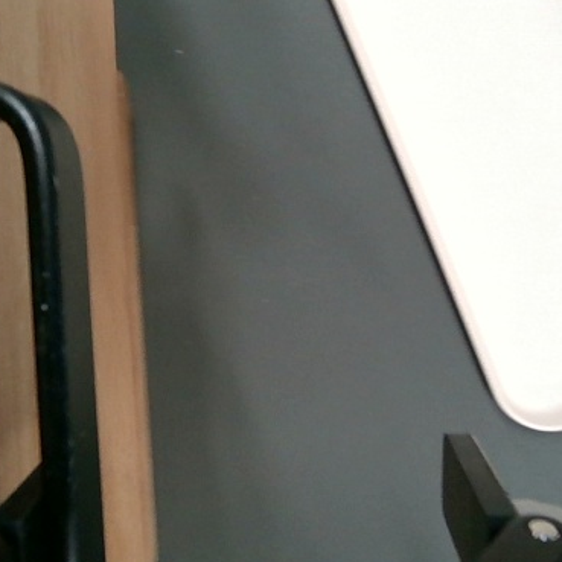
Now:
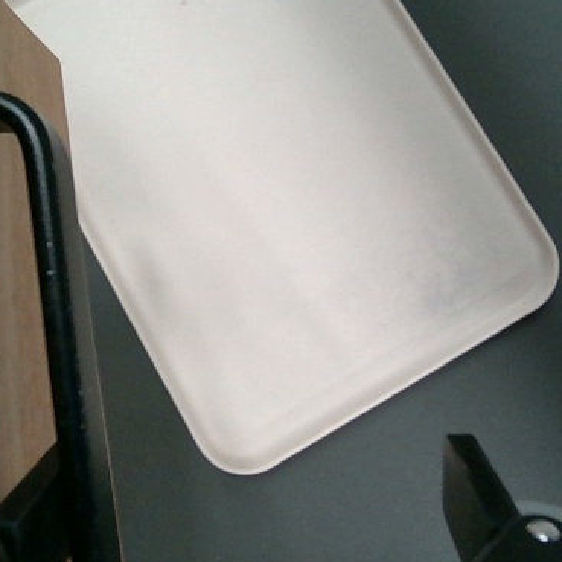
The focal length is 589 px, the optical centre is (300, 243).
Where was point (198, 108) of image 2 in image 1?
[536, 29]
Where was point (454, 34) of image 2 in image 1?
out of view
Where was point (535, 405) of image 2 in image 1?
out of view
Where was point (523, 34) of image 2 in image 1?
out of view
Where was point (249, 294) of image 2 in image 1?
out of view
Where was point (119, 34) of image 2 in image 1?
out of view
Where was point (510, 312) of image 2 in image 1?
out of view
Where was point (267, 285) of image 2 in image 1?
out of view
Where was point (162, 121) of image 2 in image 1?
[492, 39]
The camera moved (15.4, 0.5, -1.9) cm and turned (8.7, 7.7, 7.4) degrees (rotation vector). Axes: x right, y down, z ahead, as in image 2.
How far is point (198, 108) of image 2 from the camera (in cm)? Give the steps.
Match in image 1: (536, 29)
Lens distortion: small
Without the rotation = (536, 29) rotated by (-8.7, -7.7, -7.4) degrees = (419, 111)
Parallax in x = 419 - 198 = 221 px
Pixels from centre = 419 - 300 = 119 px
Depth = (focal length * move right - pixels from centre * move ahead) / parallax = (589 * 15.4 - 119 * (-1.9)) / 221 = (9070.6 - (-226.1)) / 221 = 9296.7 / 221 = 42.1 cm
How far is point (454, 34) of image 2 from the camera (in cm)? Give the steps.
Match in image 1: out of view, so can't triangulate
Estimated depth ~ 42.5 cm
